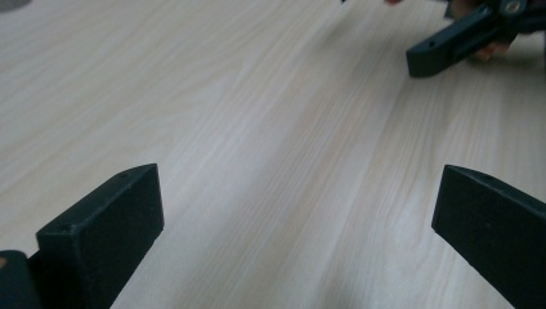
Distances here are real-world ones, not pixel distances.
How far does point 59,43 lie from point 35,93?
0.071 meters

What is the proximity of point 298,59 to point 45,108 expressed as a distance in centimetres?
20.5

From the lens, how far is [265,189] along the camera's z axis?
17.1 centimetres

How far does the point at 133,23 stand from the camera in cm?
28.4

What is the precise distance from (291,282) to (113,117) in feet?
0.555

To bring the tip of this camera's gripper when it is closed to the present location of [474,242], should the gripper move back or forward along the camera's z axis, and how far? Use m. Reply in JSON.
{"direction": "back", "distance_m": 0.040}

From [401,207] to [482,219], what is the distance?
0.098m

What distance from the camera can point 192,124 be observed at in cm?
20.3

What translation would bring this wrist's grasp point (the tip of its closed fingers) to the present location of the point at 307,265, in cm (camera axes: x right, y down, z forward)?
(0.8, 5.0, 3.1)

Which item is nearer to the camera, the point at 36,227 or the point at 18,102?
the point at 36,227

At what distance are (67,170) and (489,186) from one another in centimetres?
21.4

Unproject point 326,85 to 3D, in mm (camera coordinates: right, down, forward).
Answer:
(44, -57, 230)

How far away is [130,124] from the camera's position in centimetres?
20.2

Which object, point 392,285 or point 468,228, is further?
point 392,285

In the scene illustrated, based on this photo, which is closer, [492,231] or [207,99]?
[492,231]

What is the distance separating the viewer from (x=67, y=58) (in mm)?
248

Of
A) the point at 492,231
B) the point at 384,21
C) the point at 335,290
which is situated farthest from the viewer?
the point at 384,21

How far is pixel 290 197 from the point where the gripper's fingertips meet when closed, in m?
0.058

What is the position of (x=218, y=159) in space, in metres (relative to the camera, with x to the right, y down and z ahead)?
(-0.036, 0.003, 0.184)

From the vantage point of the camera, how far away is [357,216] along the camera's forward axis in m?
0.161

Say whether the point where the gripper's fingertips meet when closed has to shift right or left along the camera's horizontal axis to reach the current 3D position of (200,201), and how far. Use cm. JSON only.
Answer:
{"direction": "left", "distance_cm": 5.3}

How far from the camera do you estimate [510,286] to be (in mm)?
64

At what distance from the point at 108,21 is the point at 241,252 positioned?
0.922ft

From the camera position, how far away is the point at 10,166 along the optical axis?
17.8 centimetres

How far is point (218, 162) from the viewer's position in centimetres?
18.3

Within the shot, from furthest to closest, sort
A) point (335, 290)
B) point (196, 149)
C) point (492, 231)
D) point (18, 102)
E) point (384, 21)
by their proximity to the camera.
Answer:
point (384, 21) > point (18, 102) > point (196, 149) > point (335, 290) > point (492, 231)

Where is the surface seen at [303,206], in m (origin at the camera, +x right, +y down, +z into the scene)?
(0.018, 0.031, 0.165)
